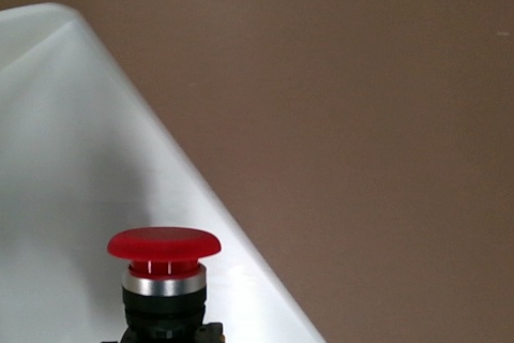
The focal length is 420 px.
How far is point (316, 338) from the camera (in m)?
0.244
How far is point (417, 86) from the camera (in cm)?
30.9
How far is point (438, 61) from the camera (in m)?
0.308
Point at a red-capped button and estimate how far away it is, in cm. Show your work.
Position in the image: (159, 251)
Opposite edges: (109, 252), (216, 252)
Size in pixels = 216 - 109 = 107 px
Physical size ≈ 3.5 cm
Depth = focal length × physical size / size in pixels = 420 × 3.5 / 107 = 13.7 cm
